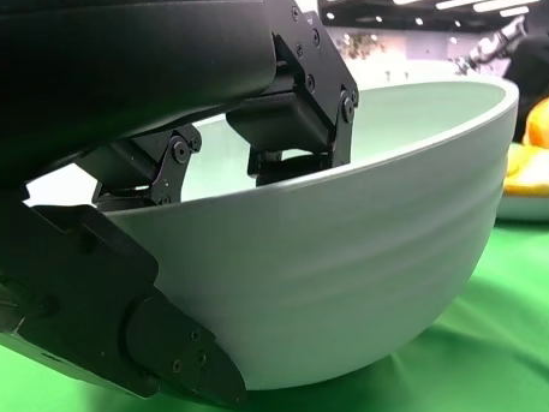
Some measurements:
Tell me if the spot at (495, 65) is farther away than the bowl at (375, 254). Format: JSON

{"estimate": true}

